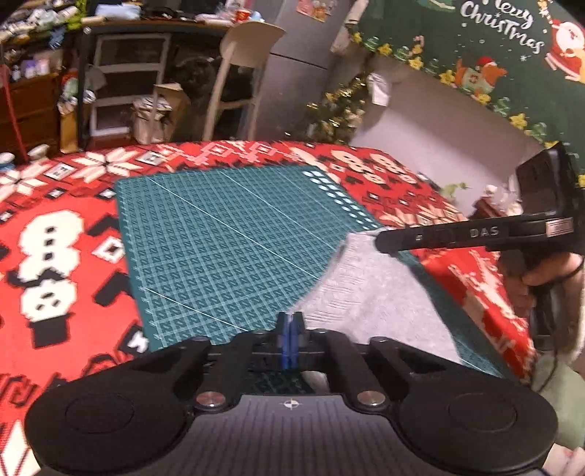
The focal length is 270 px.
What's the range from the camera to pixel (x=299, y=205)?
The camera is 318 millimeters from pixel (x=299, y=205).
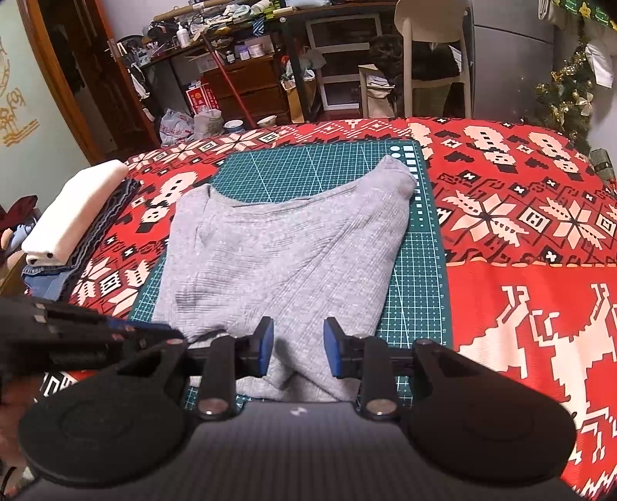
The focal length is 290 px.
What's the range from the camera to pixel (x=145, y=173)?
The camera is 504 millimeters from pixel (x=145, y=173).
